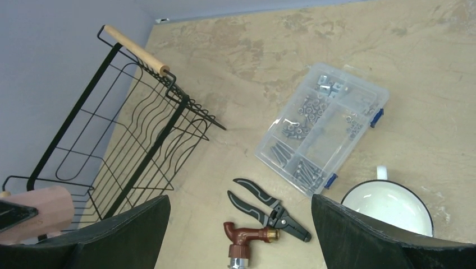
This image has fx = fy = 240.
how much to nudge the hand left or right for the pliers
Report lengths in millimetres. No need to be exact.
right 67 millimetres
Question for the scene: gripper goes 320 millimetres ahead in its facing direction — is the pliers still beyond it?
no
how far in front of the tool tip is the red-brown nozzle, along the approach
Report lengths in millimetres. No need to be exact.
roughly 118 millimetres
